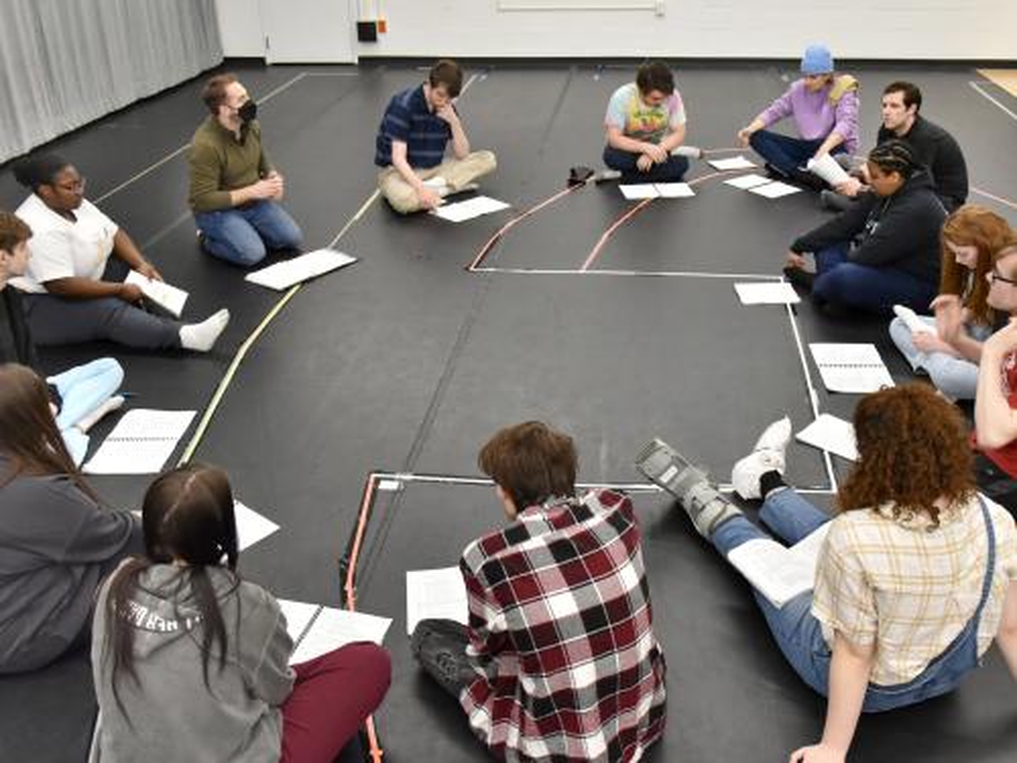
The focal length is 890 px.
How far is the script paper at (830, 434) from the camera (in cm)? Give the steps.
Opposite edges: (796, 433), (857, 458)
Actual size ≈ 23.7 cm
Apparent size = √((857 - 796)² + (458 - 433)²) = 66 px
Depth = focal length · actual size / apparent size = 890 · 23.7 / 66 = 319.6 cm
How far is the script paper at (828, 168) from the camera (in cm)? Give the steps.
Opposite edges: (812, 157), (846, 181)
Actual size ≈ 25.5 cm
Apparent size = √((846 - 812)² + (181 - 157)²) = 42 px
Depth = focal length · actual size / apparent size = 890 · 25.5 / 42 = 540.4 cm
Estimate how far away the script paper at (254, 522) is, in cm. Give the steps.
Opposite edges: (240, 501), (240, 550)
Actual size ≈ 16.1 cm
Apparent size = 550 - 501 = 49 px
Depth = focal length · actual size / apparent size = 890 · 16.1 / 49 = 292.4 cm
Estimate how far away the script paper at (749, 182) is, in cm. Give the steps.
Opposite edges: (724, 183), (769, 180)
Actual size ≈ 29.6 cm
Apparent size = √((769 - 724)² + (183 - 180)²) = 45 px
Depth = focal length · actual size / apparent size = 890 · 29.6 / 45 = 585.4 cm
